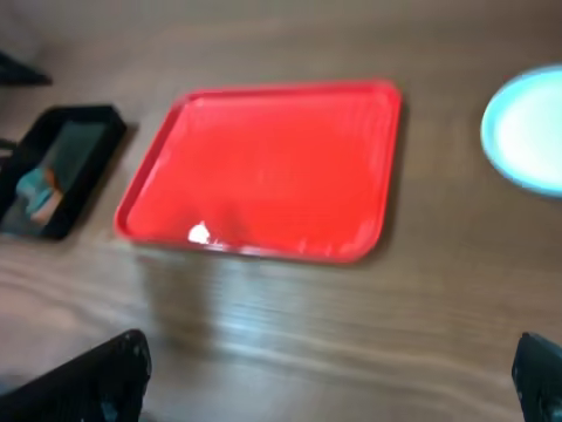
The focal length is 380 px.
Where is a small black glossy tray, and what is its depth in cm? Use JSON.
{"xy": [28, 206], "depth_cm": 60.6}
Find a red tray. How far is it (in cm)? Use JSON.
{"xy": [260, 182], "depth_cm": 55.5}
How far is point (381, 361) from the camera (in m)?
0.400
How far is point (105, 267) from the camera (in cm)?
54.5
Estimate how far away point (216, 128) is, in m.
0.635
